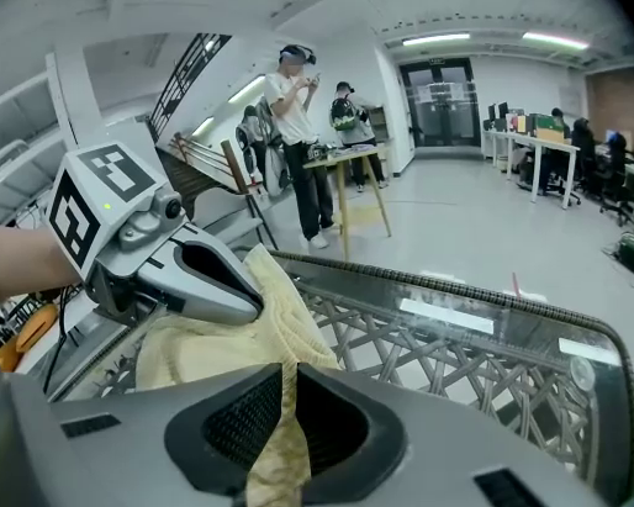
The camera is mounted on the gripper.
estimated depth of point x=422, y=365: 13 centimetres
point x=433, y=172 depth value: 314 centimetres
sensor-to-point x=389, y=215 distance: 196 centimetres
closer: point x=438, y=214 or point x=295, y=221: point x=438, y=214
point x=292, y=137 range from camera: 126 centimetres
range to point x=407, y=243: 146 centimetres
